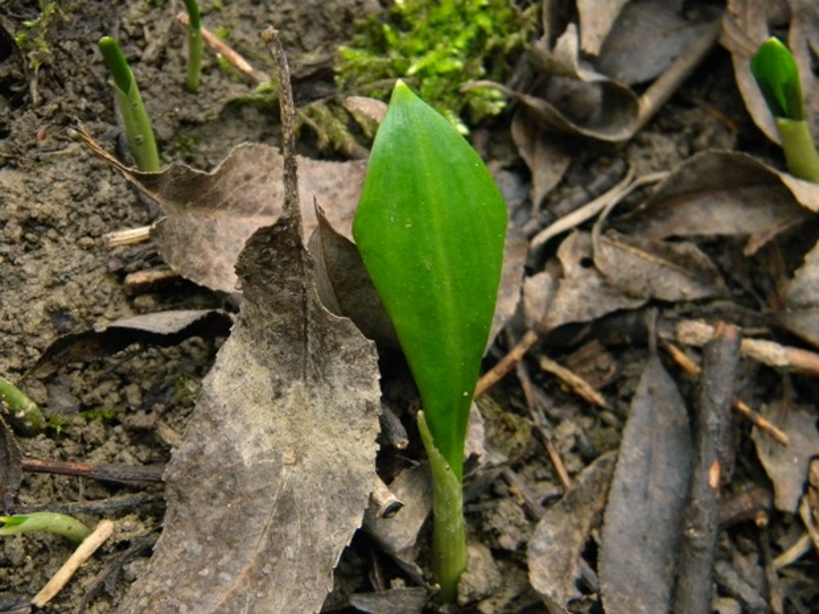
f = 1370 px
What's the real length of the small green seedling at (436,283), longest dimension? Answer: approx. 7.0 cm
Give an estimate of the distance between the decaying leaf at (268,452) and the green plant stem at (445,518). Answer: approx. 2.9 cm
Between the small green seedling at (436,283) and the dead leaf at (238,205), which is nearer the lens? Answer: the small green seedling
How wide does the dry brown leaf at (721,201) measure? Answer: approx. 1.5 cm
Not the length, the width: how wide is the dead leaf at (238,205)? Answer: approx. 2.2 cm
How wide is the green plant stem at (445,518), for grasping purposes? Answer: approx. 0.5 cm
From where the camera stands, is the green plant stem at (445,518) or the dry brown leaf at (721,201) closer? Answer: the green plant stem
